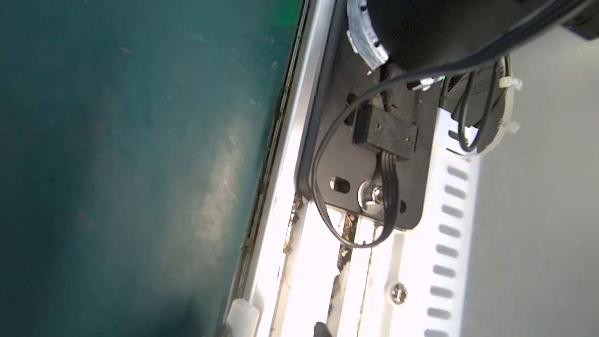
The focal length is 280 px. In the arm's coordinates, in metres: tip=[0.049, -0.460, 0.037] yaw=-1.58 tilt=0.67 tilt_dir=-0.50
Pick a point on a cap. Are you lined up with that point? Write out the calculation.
Cap: pixel (242, 318)
Spot straight below the gripper: (255, 301)
Offset right in the image ≈ -0.005 m
Offset up in the image ≈ -0.005 m
Image right, in the arm's axes = (cos(yaw), sin(yaw)) = (cos(-1.58), sin(-1.58)) = (-0.009, -1.000)
Image up, in the arm's axes = (-sin(yaw), cos(yaw)) = (1.000, -0.009)
Move = offset right * image right + offset up * image up = -0.005 * (-0.009, -1.000) + (-0.005) * (1.000, -0.009) = (-0.005, 0.005) m
Goal = tip + move = (0.049, -0.460) + (-0.005, 0.005) = (0.044, -0.455) m
Length of the move = sqrt((-0.005)^2 + 0.005^2) = 0.007 m
Lined up (within 0.02 m)? 0.007 < 0.02, so yes
